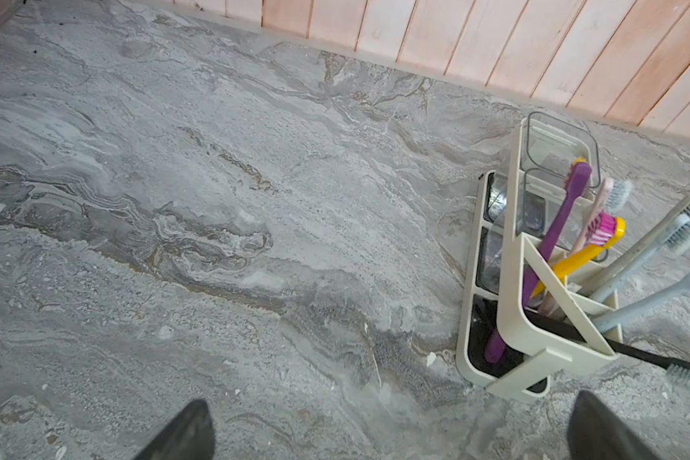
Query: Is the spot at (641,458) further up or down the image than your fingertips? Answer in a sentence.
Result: The spot at (641,458) is further down in the image.
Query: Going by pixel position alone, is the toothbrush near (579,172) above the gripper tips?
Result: Yes.
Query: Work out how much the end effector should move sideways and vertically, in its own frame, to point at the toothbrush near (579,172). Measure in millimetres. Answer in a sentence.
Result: It's 133 millimetres right and 53 millimetres down.
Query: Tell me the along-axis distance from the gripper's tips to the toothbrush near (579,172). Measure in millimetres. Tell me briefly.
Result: Roughly 208 millimetres.
